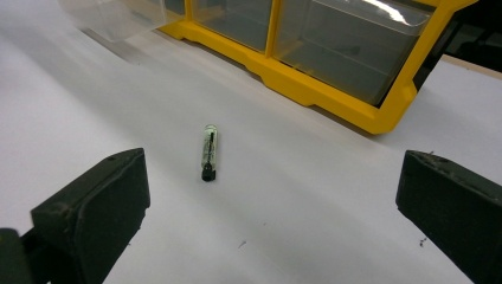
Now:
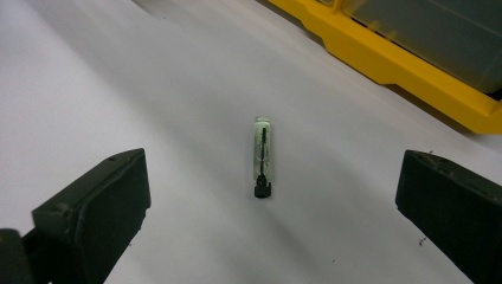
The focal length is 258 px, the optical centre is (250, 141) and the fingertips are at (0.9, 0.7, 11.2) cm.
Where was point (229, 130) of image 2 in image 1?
[184, 135]
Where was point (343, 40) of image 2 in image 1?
[276, 76]
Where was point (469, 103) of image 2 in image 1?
[362, 111]
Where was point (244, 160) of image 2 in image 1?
[196, 155]
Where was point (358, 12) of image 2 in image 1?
[284, 57]
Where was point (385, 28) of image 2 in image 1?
[305, 68]
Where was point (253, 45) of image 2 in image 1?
[208, 81]
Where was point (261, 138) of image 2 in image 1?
[209, 138]
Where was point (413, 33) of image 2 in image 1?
[323, 69]
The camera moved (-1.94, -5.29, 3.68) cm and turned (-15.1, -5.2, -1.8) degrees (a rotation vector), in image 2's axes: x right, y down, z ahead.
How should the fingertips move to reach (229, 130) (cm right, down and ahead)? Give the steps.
Match in image 1: (184, 135)
Lens distortion: small
Corrected for the turn = (184, 135) rotated by (15.1, 5.2, 1.8) degrees = (208, 64)
Parallax in y = 64 - 130 = -66 px
Pixels from centre = 64 - 141 = -77 px
Depth = (focal length × move down - pixels from centre × move ahead) / parallax = (258 × (-5.29) - (-77) × 3.68) / (-66) = (-1364.82 - (-283.36)) / (-66) = -1081.46 / (-66) = 16.4 cm
Right of the camera = (x - centre x) × depth / focal length = (229 - 250) × 16.4 / 258 = -1.3 cm
Down from the camera = (y - centre y) × depth / focal length = (130 - 141) × 16.4 / 258 = -0.7 cm
Offset = (right, down, depth) - fingertips = (-1.3, -0.7, 16.4) - (0.9, 0.7, 11.2) = (-2.2, -1.4, 5.2) cm
Between the fingers? no
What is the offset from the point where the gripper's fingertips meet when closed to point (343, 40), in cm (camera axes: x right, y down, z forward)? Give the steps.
Match in image 1: (276, 76)
Lens distortion: small
Corrected for the turn = (276, 76) rotated by (15.1, 5.2, 1.8) degrees = (308, -4)
Parallax in y = -4 - 40 = -44 px
Pixels from centre = -4 - 141 = -145 px
Depth = (focal length × move down - pixels from centre × move ahead) / parallax = (258 × (-5.29) - (-145) × 3.68) / (-44) = (-1364.82 - (-533.6)) / (-44) = -831.22 / (-44) = 18.9 cm
Right of the camera = (x - centre x) × depth / focal length = (343 - 250) × 18.9 / 258 = 6.8 cm
Down from the camera = (y - centre y) × depth / focal length = (40 - 141) × 18.9 / 258 = -7.4 cm
Offset = (right, down, depth) - fingertips = (6.8, -7.4, 18.9) - (0.9, 0.7, 11.2) = (5.9, -8.1, 7.7) cm
Between the fingers? no
